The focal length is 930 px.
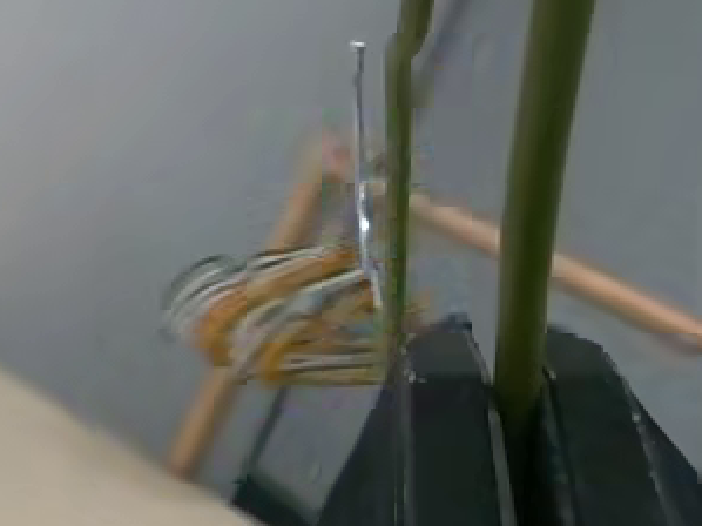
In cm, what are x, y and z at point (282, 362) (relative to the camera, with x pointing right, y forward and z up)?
(-5.5, 75.0, -8.2)

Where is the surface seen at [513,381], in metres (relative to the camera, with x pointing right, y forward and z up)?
(0.014, 0.078, -0.010)

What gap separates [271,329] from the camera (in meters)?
0.748

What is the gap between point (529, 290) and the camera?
0.075 meters

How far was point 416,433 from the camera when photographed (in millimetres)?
72

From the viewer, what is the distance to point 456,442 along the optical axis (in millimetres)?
71

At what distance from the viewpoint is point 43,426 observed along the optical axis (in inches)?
32.76

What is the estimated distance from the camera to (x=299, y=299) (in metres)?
0.779

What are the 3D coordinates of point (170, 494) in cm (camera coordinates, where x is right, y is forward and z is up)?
(-15.7, 80.1, -20.2)

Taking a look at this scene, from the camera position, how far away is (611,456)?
69mm

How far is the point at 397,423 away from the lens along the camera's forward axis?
75 mm

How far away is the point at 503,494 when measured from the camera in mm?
66
